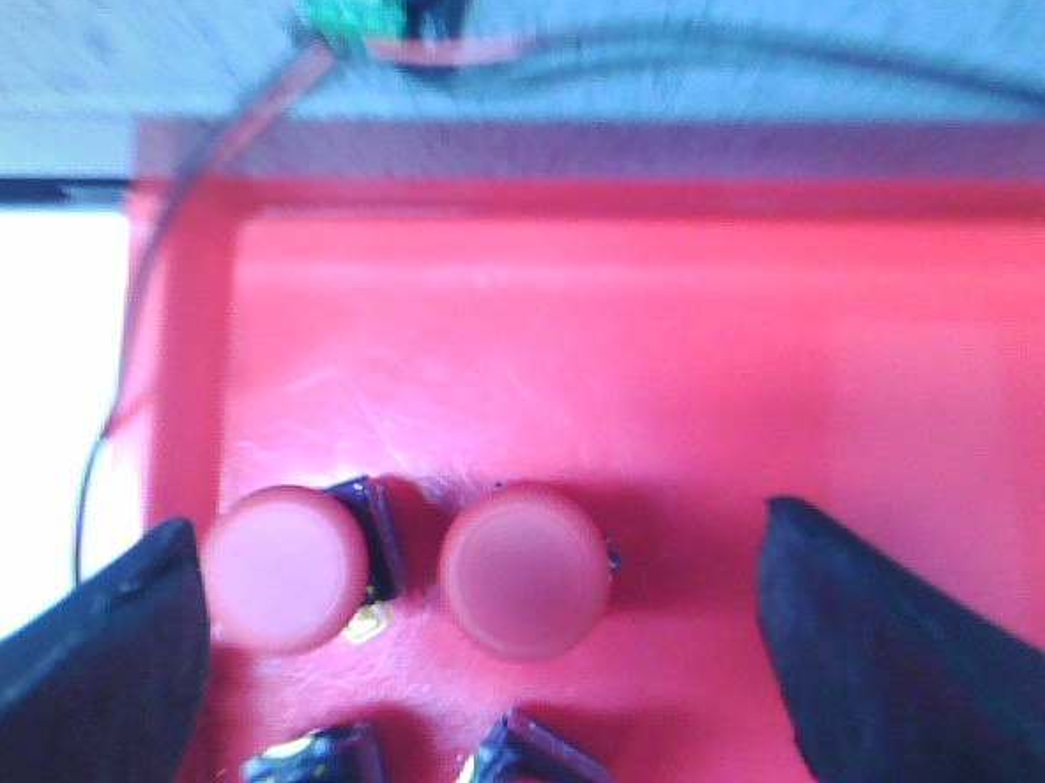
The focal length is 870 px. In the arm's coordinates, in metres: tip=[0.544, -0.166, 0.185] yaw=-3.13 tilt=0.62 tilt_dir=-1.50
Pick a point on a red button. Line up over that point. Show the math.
Red button: pixel (285, 561)
Where the gripper would land: (507, 573)
Gap right in the picture ≈ -0.049 m
Gap up in the picture ≈ 0.004 m
Picture right, in the arm's axes = (cos(yaw), sin(yaw)) = (cos(-3.13), sin(-3.13)) = (-1.000, -0.012)
Picture up, in the arm's axes = (-sin(yaw), cos(yaw)) = (0.012, -1.000)
Move = gap right · picture right + gap up · picture up = -0.049 · (-1.000, -0.012) + 0.004 · (0.012, -1.000) = (0.049, -0.003) m
Target = tip + move = (0.544, -0.166) + (0.049, -0.003) = (0.593, -0.169) m
Distance to move = √(0.049² + (-0.003)²) = 0.049 m
Already lined up (within 0.02 m)? 0.049 ≥ 0.02, so no
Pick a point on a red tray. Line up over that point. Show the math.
Red tray: pixel (665, 342)
Where the gripper would land: (507, 573)
Gap right in the picture ≈ 0.050 m
Gap up in the picture ≈ 0.068 m
Picture right, in the arm's axes = (cos(yaw), sin(yaw)) = (cos(-3.13), sin(-3.13)) = (-1.000, -0.012)
Picture up, in the arm's axes = (-sin(yaw), cos(yaw)) = (0.012, -1.000)
Move = gap right · picture right + gap up · picture up = 0.050 · (-1.000, -0.012) + 0.068 · (0.012, -1.000) = (-0.049, -0.069) m
Target = tip + move = (0.544, -0.166) + (-0.049, -0.069) = (0.495, -0.235) m
Distance to move = √((-0.049)² + (-0.069)²) = 0.085 m
Already lined up (within 0.02 m)? 0.085 ≥ 0.02, so no
